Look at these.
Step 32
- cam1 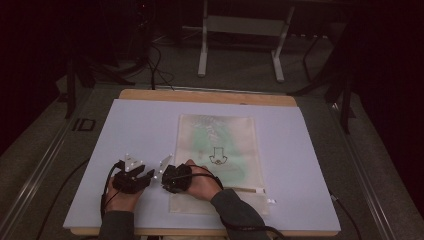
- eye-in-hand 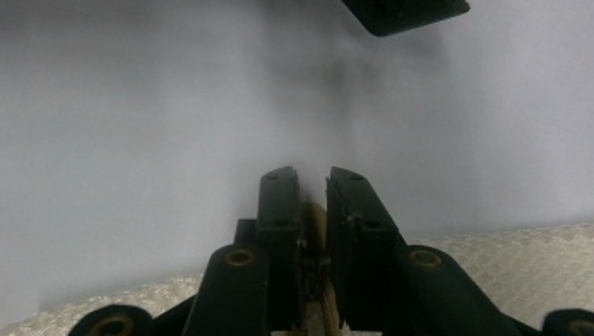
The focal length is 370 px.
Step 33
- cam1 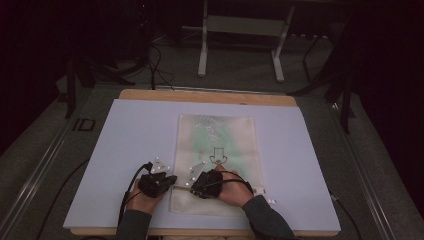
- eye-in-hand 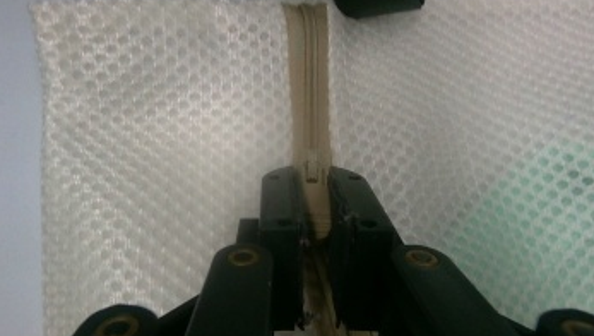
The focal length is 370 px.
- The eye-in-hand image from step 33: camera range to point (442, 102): 5 inches
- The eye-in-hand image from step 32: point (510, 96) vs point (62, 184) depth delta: 1 inch
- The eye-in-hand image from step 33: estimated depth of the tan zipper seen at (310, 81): 4 inches
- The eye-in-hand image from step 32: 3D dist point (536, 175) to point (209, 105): 4 inches
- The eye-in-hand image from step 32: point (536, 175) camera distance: 5 inches
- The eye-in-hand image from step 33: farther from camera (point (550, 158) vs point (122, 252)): Point (550, 158)
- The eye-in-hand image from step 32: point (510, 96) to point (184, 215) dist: 5 inches
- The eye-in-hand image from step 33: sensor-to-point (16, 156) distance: 4 inches
